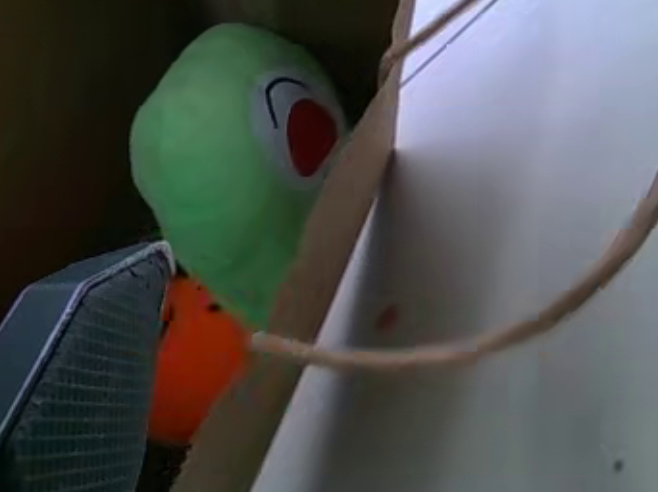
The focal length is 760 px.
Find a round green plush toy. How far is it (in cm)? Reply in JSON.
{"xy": [241, 129], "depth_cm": 24.1}
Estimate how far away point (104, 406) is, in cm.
7.9
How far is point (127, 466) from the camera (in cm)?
8.6
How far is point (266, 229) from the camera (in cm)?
24.2
